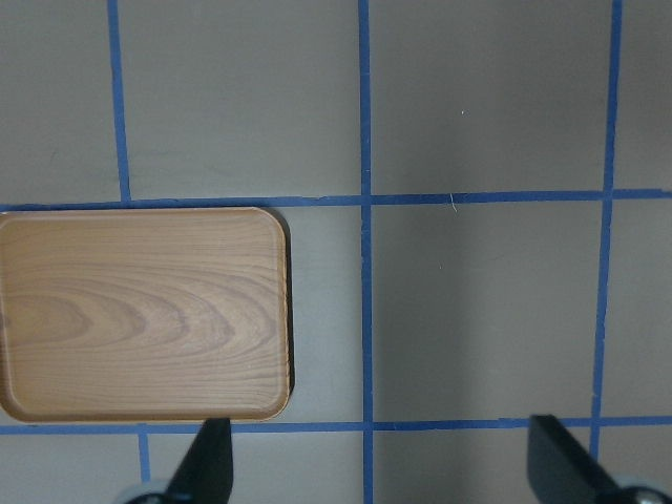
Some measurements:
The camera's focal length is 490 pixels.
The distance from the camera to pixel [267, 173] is 19.2 inches.
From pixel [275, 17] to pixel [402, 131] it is 6.5 inches.
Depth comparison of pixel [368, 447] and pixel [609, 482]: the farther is pixel [368, 447].
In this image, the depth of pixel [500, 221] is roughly 19.3 inches.
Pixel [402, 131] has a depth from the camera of 18.9 inches.
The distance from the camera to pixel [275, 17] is 18.5 inches.
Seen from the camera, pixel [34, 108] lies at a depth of 19.0 inches.
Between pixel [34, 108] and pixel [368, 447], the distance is 19.2 inches.
